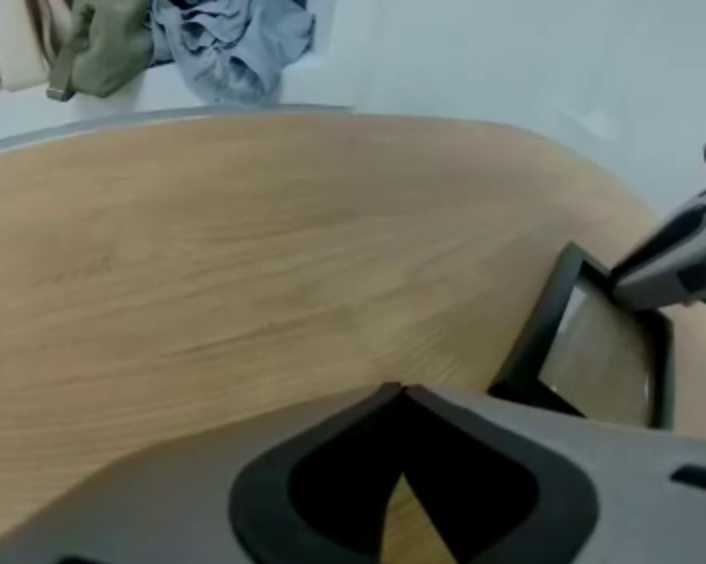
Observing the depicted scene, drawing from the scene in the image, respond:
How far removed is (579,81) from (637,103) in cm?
23.6

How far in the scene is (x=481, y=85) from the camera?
730 mm

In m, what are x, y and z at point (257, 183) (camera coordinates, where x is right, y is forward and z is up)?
(-0.068, 0.203, 0.067)

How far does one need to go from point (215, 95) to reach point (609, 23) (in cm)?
129.1

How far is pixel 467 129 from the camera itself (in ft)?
1.098

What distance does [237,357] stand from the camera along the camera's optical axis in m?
0.132

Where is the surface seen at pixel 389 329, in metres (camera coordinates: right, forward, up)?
(0.018, 0.151, -0.024)

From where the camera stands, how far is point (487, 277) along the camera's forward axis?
18.1 centimetres

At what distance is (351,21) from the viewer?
512 mm

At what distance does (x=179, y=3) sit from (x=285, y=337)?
110.4cm

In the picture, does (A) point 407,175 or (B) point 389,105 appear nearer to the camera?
(A) point 407,175

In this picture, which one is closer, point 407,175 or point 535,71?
point 407,175

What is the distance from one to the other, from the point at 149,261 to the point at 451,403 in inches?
6.30

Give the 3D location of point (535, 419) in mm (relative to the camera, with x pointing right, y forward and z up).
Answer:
(51, 76, -42)

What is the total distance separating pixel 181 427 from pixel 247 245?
98mm

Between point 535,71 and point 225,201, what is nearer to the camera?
point 225,201

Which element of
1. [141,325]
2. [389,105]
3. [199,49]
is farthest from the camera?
[389,105]

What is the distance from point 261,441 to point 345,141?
248mm

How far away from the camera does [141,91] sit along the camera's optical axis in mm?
487

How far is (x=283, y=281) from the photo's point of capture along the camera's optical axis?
15.9 cm

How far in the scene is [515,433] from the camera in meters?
0.070

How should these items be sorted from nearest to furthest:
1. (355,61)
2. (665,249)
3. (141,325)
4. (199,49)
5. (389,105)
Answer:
(141,325), (665,249), (199,49), (355,61), (389,105)

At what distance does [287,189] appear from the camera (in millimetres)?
203
